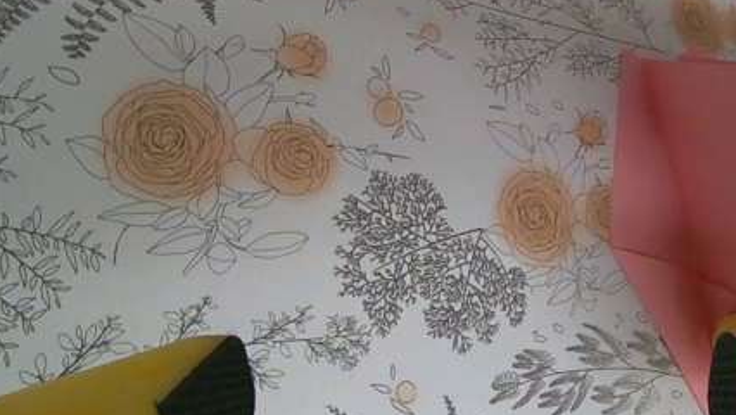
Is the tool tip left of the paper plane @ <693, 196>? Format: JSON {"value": true}
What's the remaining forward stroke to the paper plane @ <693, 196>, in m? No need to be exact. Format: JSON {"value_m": 0.20}
